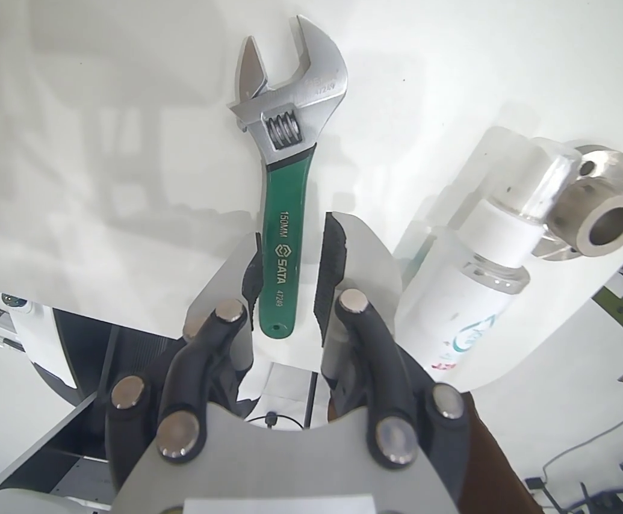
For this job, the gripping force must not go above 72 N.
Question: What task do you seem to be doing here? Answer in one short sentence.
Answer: I seem to be grasping or releasing an adjustable wrench by its handle.

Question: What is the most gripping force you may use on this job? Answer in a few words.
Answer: 72 N at most

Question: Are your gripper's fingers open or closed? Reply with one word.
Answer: Open

Question: What's the z-distance of the spot at (487, 41) from the camera? I need it in metres. A rough figure will do.
Answer: I'd estimate 0.10m.

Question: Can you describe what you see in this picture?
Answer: My gripper is around the green handle of an adjustable wrench on a white table, with a clear-capped bottle and a round metal part with a hole to the right.

